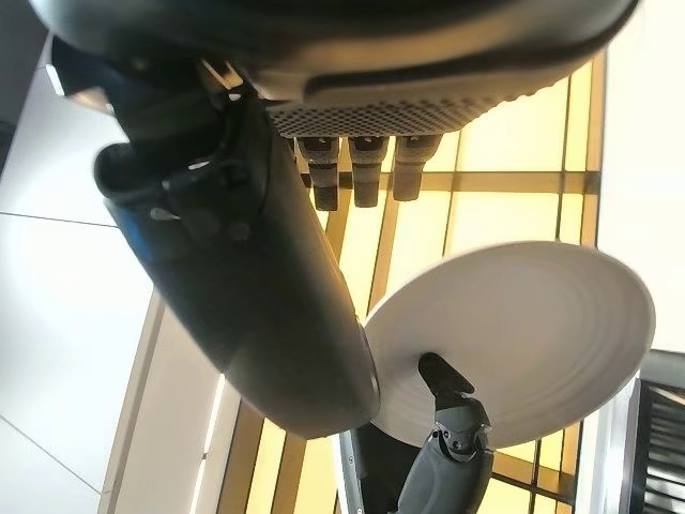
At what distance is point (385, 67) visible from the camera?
49 millimetres

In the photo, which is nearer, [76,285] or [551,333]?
[551,333]

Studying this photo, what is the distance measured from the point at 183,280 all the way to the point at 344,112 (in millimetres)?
47

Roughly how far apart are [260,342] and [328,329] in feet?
0.046

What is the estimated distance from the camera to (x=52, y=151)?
1.085 metres

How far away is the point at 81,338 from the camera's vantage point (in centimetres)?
90.0

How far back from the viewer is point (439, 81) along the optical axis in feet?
0.172

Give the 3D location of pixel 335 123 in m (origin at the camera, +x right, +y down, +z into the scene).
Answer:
(-0.002, -0.033, 0.074)

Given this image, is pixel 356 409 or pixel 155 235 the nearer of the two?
pixel 155 235

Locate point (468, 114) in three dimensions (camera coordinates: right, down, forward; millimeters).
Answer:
(26, -32, 68)

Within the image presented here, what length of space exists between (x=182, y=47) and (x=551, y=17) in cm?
4.8

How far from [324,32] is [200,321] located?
5.1 centimetres

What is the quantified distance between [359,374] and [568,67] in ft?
0.239

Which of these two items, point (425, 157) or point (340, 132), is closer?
point (340, 132)

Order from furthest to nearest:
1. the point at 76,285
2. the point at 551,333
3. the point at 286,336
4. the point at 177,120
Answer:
1. the point at 76,285
2. the point at 551,333
3. the point at 286,336
4. the point at 177,120

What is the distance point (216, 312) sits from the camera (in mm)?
60

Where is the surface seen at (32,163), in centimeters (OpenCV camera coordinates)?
(-107.6, -36.5, 111.8)

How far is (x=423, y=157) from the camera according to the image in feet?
0.404

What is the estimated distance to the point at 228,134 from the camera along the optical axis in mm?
48

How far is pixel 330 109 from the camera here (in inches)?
2.55

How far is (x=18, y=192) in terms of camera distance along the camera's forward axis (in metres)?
1.119

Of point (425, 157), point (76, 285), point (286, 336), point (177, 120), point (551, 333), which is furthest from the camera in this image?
point (76, 285)

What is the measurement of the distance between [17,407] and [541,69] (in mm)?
1417
